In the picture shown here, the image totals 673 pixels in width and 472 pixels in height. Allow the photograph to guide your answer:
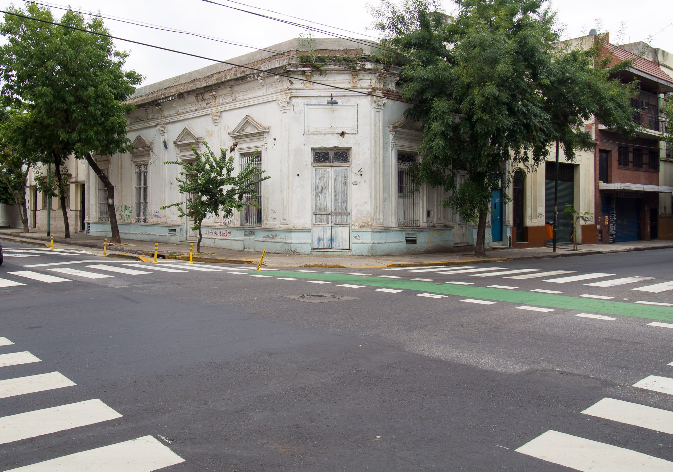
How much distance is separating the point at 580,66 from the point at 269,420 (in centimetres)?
1933

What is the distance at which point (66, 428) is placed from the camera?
3771 mm

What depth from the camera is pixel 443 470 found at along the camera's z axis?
3230 mm

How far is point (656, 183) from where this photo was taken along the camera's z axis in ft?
116

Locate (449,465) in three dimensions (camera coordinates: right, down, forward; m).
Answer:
(0.73, 1.49, 3.29)

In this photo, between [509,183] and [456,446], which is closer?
[456,446]

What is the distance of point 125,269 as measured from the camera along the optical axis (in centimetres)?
1370

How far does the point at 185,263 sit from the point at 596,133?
26088 mm

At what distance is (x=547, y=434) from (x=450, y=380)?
4.17 ft

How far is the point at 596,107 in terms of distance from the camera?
1858 centimetres

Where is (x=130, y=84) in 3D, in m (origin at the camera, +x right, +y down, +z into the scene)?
(-10.35, -7.64, 25.53)

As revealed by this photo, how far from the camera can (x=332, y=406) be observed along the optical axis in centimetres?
425

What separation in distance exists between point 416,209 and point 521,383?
16.4 m

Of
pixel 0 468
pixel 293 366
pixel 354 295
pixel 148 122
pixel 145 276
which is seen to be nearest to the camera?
pixel 0 468

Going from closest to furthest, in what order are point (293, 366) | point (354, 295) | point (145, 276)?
1. point (293, 366)
2. point (354, 295)
3. point (145, 276)

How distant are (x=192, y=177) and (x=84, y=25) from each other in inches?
380

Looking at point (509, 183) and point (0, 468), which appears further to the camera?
point (509, 183)

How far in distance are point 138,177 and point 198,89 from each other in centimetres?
726

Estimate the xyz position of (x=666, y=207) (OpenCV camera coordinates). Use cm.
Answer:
(2376, -206, 3653)

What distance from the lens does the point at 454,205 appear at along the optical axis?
65.9ft

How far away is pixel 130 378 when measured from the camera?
16.2 feet

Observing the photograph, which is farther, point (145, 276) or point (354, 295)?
point (145, 276)

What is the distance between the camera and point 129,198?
27.9 meters
